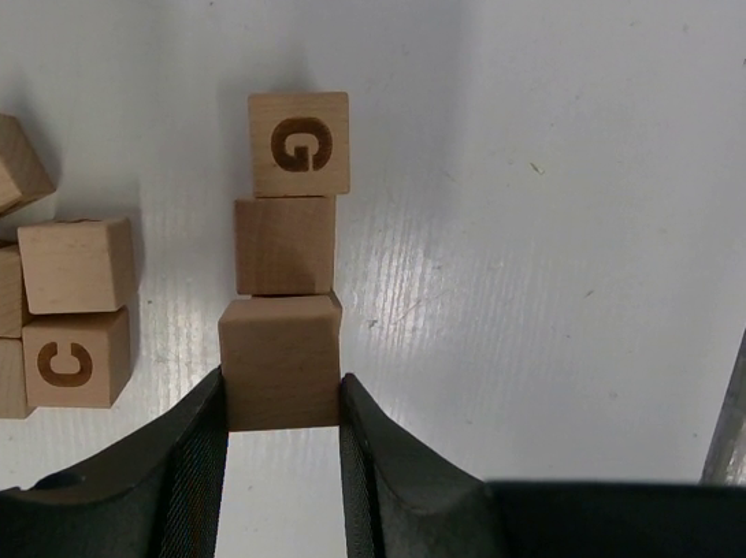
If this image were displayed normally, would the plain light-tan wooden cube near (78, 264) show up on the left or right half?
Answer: Left.
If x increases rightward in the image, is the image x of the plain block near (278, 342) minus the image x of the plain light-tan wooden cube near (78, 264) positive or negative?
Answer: Positive.
